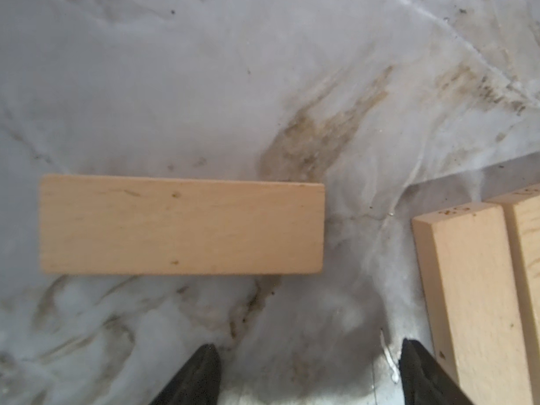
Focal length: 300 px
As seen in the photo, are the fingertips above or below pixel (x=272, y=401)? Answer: above
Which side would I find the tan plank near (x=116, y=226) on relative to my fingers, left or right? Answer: left
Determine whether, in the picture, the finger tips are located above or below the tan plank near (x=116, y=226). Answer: below
